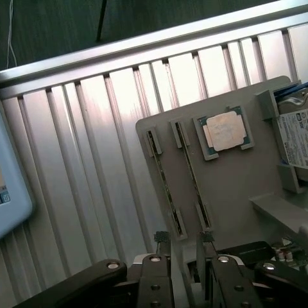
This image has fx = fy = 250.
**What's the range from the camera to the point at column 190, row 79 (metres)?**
0.330 m

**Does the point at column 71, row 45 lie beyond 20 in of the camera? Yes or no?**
yes

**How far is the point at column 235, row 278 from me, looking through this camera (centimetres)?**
8.9 cm

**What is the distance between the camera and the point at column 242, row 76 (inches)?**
12.8 in

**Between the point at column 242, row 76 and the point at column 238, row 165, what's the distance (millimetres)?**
117 mm

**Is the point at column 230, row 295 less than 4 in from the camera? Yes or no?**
yes

